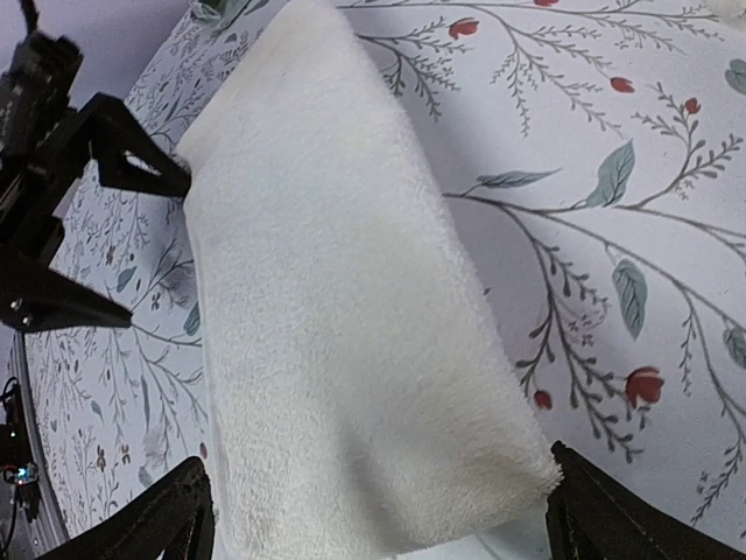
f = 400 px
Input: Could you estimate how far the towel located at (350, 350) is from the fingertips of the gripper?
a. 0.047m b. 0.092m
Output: a
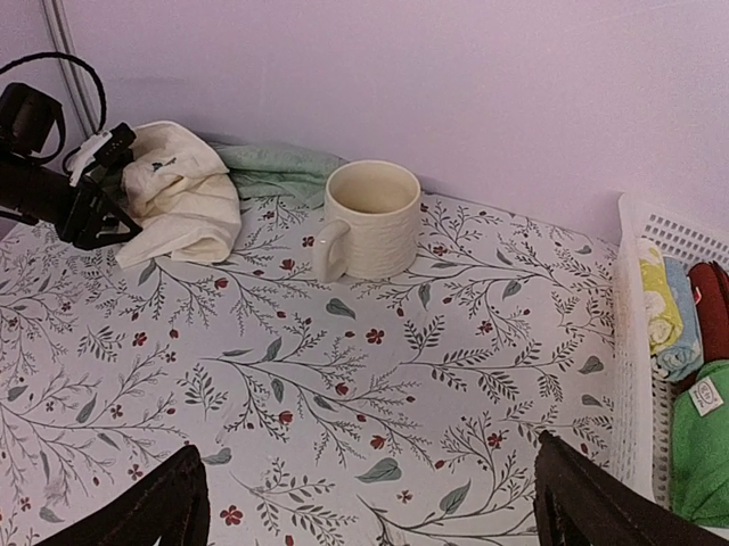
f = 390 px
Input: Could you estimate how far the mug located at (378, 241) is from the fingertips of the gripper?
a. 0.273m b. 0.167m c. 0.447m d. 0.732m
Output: a
